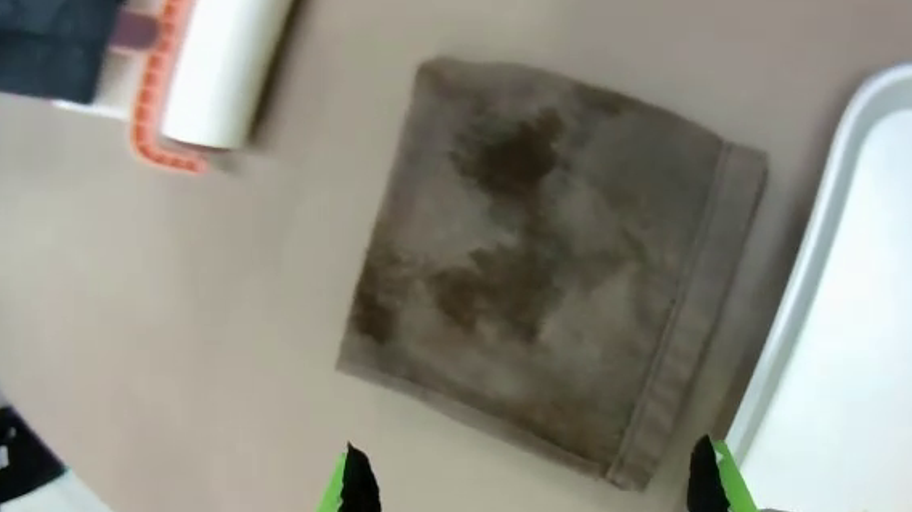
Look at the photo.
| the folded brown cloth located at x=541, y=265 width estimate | 16 centimetres. |
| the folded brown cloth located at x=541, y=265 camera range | 26 centimetres. |
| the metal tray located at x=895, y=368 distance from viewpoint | 22 centimetres. |
